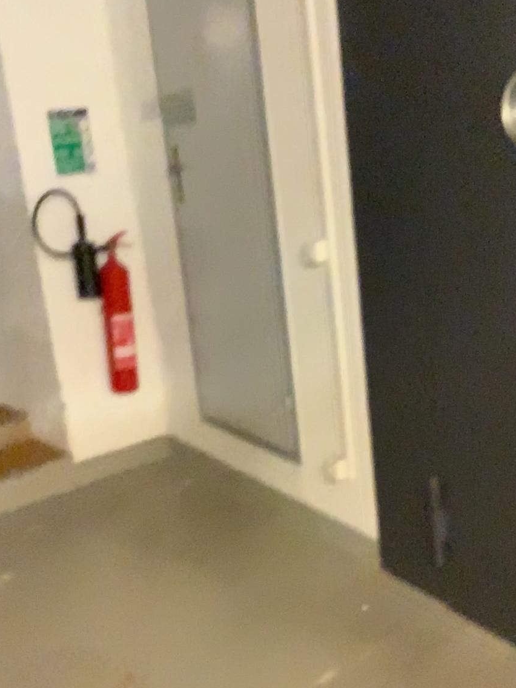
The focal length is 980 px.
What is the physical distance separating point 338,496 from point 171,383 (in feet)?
3.89

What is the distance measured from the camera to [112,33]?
4453 millimetres

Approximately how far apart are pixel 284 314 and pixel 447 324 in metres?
0.89

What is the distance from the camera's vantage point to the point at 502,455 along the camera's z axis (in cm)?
274

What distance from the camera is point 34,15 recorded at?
4.28 m

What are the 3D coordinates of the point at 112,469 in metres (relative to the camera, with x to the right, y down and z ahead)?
(-0.68, 0.59, 4.58)

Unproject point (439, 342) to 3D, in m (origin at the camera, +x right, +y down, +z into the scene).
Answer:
(0.54, -0.01, 2.89)

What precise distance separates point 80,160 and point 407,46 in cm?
209

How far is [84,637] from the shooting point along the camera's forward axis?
10.5 feet

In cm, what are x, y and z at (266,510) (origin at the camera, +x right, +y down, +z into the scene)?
(3, 68, 398)

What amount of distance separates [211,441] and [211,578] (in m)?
0.92

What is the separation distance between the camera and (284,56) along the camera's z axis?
330cm

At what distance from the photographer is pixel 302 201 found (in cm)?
336

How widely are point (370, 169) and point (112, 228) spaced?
192 centimetres

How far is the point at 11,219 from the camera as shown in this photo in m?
4.62

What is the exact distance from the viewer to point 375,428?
3.29 metres

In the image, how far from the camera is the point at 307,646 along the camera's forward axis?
301 centimetres
